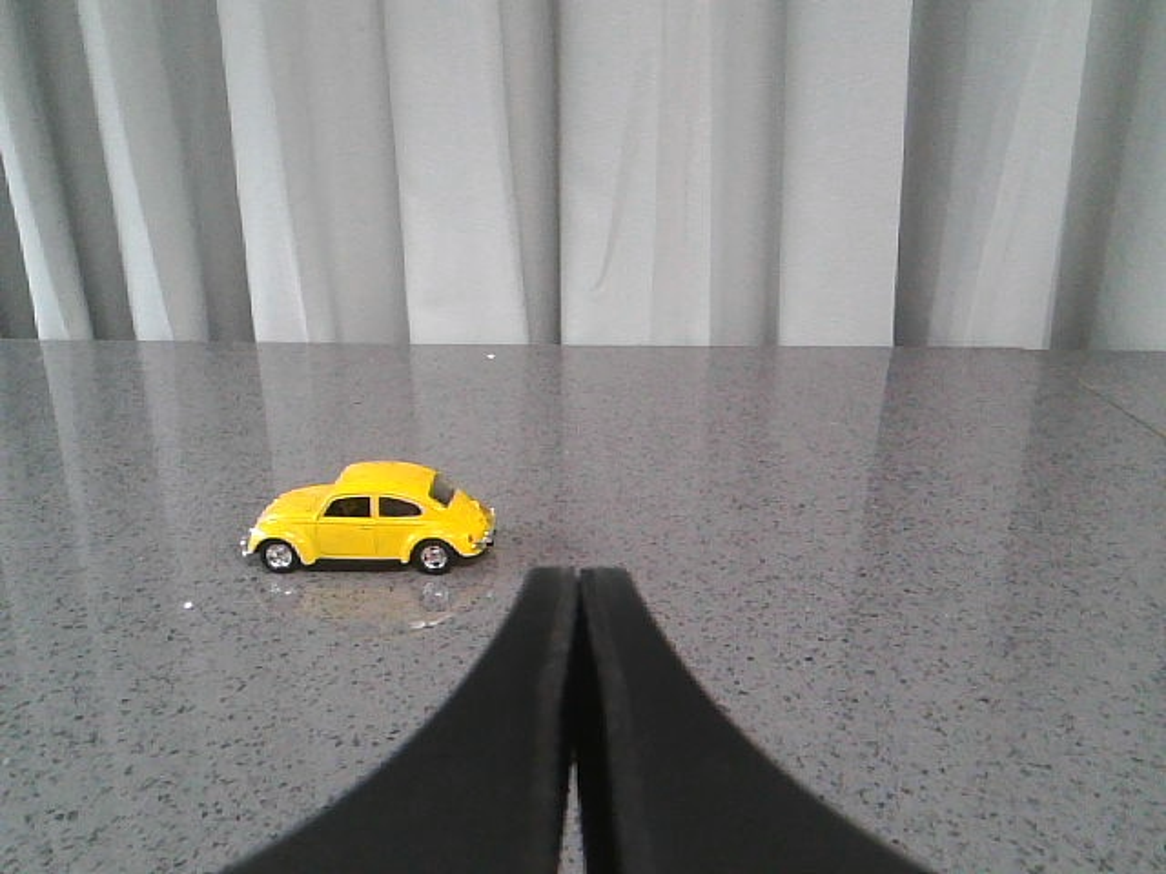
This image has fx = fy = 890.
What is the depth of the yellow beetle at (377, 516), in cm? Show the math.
Actual span ≈ 10.3 cm
Endpoints: (261, 515), (494, 518)
Apparent span = √((494 − 261)² + (518 − 515)²) = 233 px
Distance = focal length × actual span / apparent span = 890 × 10.3 / 233 = 39.3 cm
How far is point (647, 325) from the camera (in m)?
0.74
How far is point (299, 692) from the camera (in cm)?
31.7
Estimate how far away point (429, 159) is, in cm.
71.4
